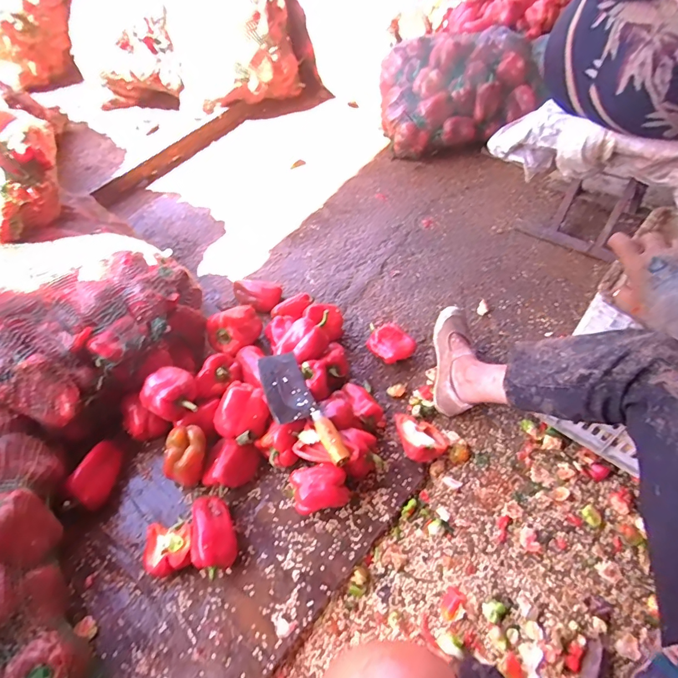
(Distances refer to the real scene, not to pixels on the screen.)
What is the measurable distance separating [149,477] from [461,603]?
0.584 meters

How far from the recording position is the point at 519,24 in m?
1.585

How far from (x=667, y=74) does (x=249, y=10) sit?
4.334 feet

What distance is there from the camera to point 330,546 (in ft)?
2.342

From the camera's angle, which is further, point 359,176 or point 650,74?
point 359,176

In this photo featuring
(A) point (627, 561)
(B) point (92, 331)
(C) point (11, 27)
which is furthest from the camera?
(C) point (11, 27)

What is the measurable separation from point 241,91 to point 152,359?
1.238 meters

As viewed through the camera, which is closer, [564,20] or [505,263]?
[564,20]

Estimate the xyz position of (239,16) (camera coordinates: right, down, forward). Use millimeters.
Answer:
(-344, -1115, 1478)

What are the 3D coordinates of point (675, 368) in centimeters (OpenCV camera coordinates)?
(37.8, 3.3, 48.1)

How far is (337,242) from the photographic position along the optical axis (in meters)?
1.252

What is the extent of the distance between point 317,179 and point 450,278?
0.662 m

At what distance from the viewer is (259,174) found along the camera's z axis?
1.512 m

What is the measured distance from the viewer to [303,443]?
76.7 centimetres

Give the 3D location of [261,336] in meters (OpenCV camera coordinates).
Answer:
(-0.183, -0.006, 1.016)

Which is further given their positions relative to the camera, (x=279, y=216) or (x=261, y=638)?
(x=279, y=216)

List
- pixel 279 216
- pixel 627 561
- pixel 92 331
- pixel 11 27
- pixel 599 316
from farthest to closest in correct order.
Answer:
1. pixel 11 27
2. pixel 279 216
3. pixel 92 331
4. pixel 627 561
5. pixel 599 316

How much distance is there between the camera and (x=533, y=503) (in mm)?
759

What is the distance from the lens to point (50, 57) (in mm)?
1996

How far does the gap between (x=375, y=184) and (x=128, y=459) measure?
3.677 ft

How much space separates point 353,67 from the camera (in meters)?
1.698

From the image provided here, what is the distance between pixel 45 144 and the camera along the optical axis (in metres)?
0.949

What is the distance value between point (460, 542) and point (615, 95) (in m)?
0.923
